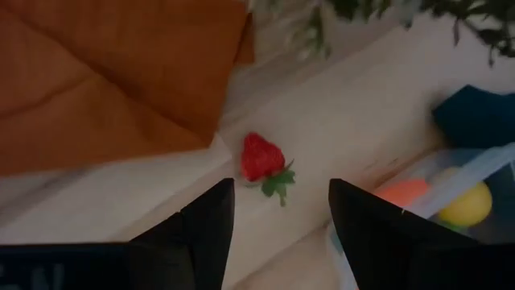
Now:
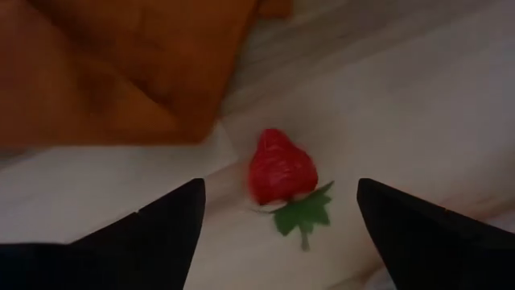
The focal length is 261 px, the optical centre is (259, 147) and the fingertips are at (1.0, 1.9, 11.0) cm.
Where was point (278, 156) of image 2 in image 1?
[258, 150]
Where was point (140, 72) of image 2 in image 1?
[166, 109]
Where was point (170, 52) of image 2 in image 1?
[183, 93]
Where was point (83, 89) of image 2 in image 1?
[138, 123]
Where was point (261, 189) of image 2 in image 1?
[250, 172]
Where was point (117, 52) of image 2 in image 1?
[150, 97]
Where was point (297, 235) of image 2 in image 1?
[276, 196]
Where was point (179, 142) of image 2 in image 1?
[196, 148]
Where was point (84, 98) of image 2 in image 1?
[140, 129]
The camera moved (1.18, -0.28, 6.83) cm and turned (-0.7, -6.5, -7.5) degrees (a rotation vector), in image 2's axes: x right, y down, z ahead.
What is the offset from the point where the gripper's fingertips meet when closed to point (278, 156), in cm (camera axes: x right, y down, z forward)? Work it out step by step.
Same point in image 1: (258, 150)
Lens distortion: small
Without the rotation = (258, 150) rotated by (0.7, 6.5, 7.5) degrees = (287, 149)
Shift in x = 287 - 278 = 9 px, too small to triangulate
Depth ~ 11.0 cm
Right of the camera = (x - centre x) * depth / focal length = (278 - 259) * 11.0 / 261 = 0.8 cm
Down from the camera = (y - centre y) * depth / focal length = (156 - 147) * 11.0 / 261 = 0.4 cm
Offset = (right, down, depth) - fingertips = (0.8, 0.4, 11.0) - (1.0, 1.9, 11.0) = (-0.2, -1.5, 0.0) cm
Would closing now pinch that exact spot? maybe
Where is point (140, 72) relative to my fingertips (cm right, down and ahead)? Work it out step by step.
Same point in image 1: (166, 109)
Lens distortion: small
Without the rotation = (166, 109) rotated by (0.7, 6.5, 7.5) degrees = (204, 97)
Shift in x = 204 - 140 = 64 px
Pixels from centre = 204 - 259 = -55 px
Depth = (focal length * move right - pixels from centre * move ahead) / shift = (261 * 1.18 - (-55) * 6.83) / 64 = (307.98 - (-375.65)) / 64 = 683.63 / 64 = 10.7 cm
Right of the camera = (x - centre x) * depth / focal length = (140 - 259) * 10.7 / 261 = -4.9 cm
Down from the camera = (y - centre y) * depth / focal length = (72 - 147) * 10.7 / 261 = -3.1 cm
Offset = (right, down, depth) - fingertips = (-4.9, -3.1, 10.7) - (1.0, 1.9, 11.0) = (-5.9, -5.0, -0.3) cm
Would closing now pinch that exact spot? no
